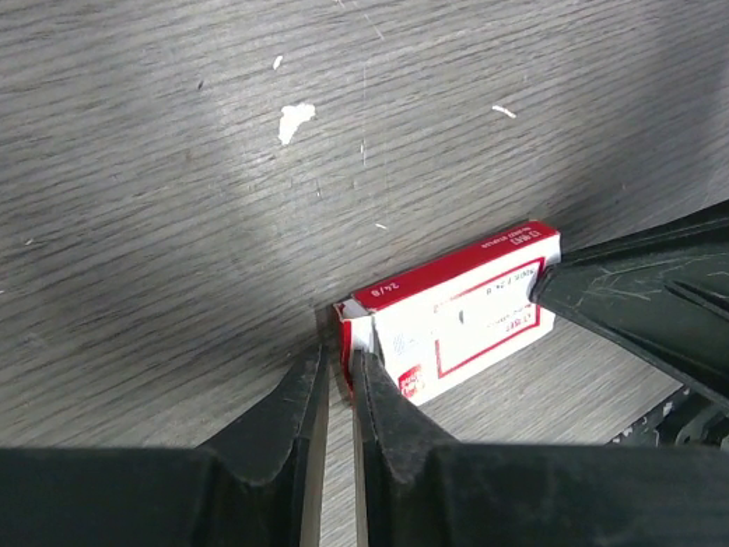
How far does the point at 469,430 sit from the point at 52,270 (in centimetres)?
15.0

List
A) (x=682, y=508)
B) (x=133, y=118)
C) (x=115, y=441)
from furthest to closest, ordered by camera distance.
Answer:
(x=115, y=441)
(x=133, y=118)
(x=682, y=508)

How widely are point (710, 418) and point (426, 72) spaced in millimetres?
270

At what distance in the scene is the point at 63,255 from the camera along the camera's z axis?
106mm

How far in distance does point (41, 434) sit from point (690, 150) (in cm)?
23.5

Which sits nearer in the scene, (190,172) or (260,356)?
(190,172)

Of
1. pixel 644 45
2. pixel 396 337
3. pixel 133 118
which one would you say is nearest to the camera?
pixel 133 118

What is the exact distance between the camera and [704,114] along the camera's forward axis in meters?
0.212

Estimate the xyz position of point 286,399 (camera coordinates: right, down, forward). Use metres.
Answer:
(-0.015, 0.024, 0.102)

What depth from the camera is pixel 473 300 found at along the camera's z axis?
0.525 ft

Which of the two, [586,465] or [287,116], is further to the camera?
[287,116]

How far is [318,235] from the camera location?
0.137 m

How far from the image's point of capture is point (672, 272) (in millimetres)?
159

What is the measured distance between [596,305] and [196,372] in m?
0.119

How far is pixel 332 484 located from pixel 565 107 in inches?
5.41

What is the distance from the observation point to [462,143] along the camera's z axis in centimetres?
15.2

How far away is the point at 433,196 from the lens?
0.503 ft

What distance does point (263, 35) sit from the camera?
0.114 meters

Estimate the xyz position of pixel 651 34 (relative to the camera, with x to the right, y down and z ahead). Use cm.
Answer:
(9.1, -7.6, 18.0)

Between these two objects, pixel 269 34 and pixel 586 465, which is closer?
pixel 586 465

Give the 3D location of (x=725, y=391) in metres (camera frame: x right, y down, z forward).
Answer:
(0.109, 0.036, 0.166)

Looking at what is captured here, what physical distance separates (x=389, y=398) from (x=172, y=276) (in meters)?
0.055

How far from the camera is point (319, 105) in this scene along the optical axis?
0.126m
